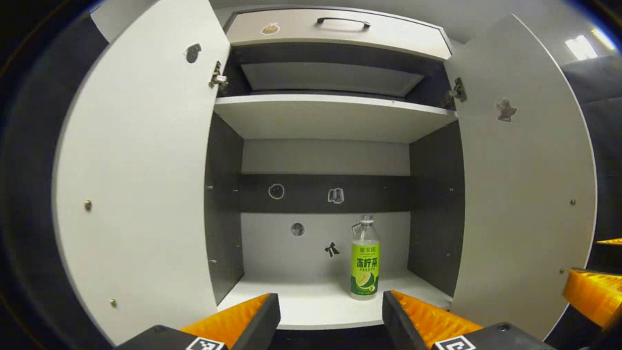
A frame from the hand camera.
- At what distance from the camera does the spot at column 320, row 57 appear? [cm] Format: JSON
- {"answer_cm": 44.2}
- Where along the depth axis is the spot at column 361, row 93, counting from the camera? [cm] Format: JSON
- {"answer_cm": 65.2}
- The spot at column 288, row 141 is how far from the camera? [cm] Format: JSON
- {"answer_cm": 63.2}
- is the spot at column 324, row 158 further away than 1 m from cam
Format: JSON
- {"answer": false}
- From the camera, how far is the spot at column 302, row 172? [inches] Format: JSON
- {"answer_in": 24.4}
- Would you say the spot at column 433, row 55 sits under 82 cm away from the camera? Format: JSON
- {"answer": true}
